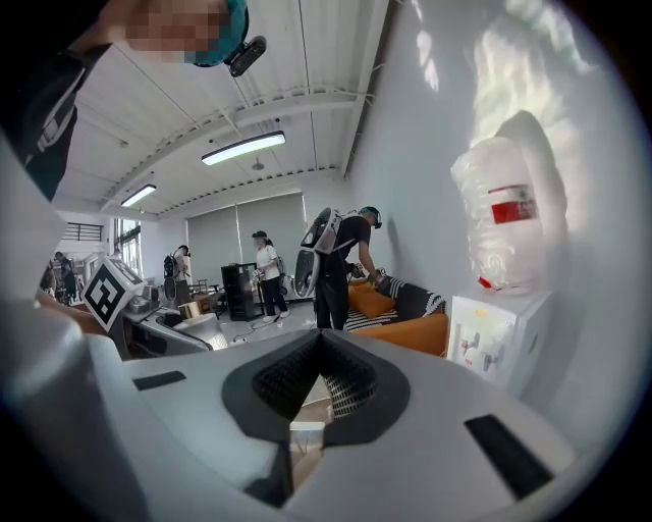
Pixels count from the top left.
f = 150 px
Distance of point (240, 192) from the lens?
(a) 327 cm
(b) 601 cm
(c) 1106 cm
(d) 178 cm
(a)

am i right that point (219, 215) is further from camera than point (437, 286)
(a) No
(b) Yes
(b)

Looking at this photo, is point (362, 188) or point (368, 172) farther from where the picture was taken?
(a) point (368, 172)
(b) point (362, 188)
(b)

Which has the larger depth value, point (235, 249) or point (258, 236)?
(a) point (258, 236)
(b) point (235, 249)
(b)

I'm wondering how far point (437, 286) is from point (258, 236).
(a) 2659 cm
(b) 265 cm
(c) 572 cm
(d) 1233 cm
(b)

Q: distance between point (235, 249) and point (240, 192)?
(a) 1154 cm
(b) 568 cm
(c) 280 cm
(d) 138 cm
(d)

